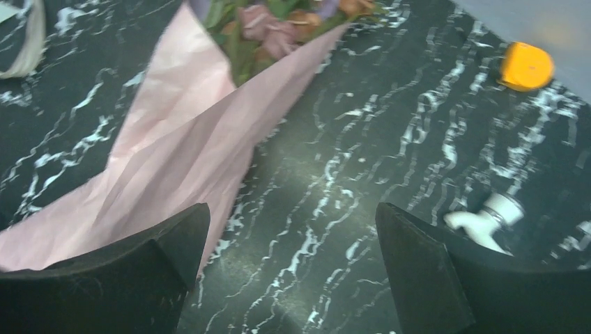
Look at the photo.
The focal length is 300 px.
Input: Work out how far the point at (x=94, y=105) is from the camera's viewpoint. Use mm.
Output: Estimated at 401 mm.
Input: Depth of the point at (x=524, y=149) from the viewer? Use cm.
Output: 41.5 cm or so.
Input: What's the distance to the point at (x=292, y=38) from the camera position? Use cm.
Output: That's 36.4 cm.
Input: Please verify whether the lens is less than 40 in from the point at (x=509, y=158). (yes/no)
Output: yes
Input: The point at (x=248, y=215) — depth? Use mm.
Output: Looks like 401 mm.
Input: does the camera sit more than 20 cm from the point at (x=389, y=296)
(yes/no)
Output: yes
